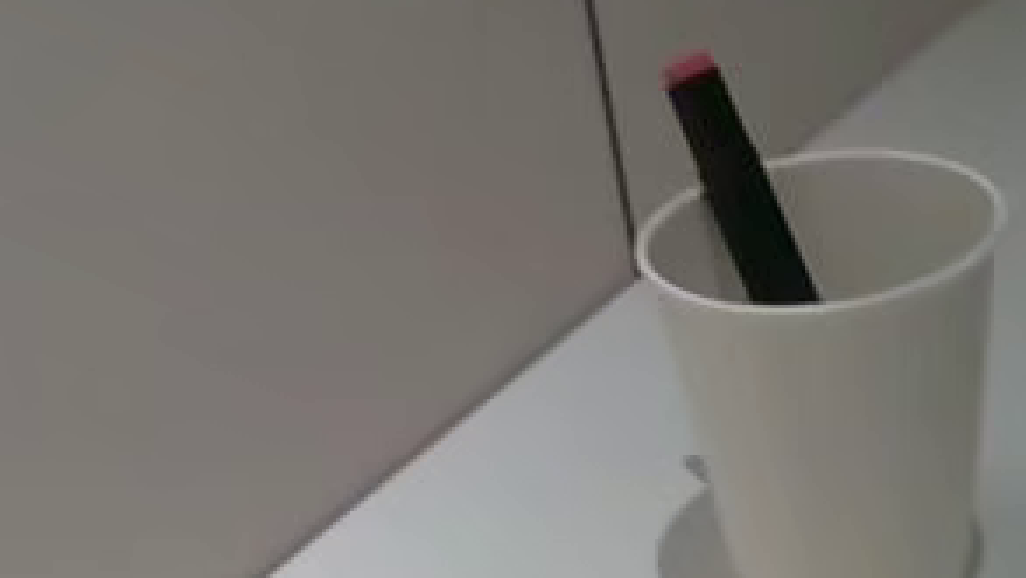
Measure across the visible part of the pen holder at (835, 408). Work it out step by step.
Real span ≈ 7.0 cm
Edges: (688, 401), (982, 401)
Span in pixels = 982 − 688 = 294 px
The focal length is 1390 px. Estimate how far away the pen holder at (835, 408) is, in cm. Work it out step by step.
Distance from the camera = focal length × real span / span in pixels = 1390 × 7.0 / 294 = 33.1 cm
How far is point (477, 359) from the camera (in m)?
0.523
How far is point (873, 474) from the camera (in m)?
0.332
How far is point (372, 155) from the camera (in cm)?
46.6
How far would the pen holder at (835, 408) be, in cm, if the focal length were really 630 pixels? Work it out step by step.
Distance from the camera = focal length × real span / span in pixels = 630 × 7.0 / 294 = 15.0 cm
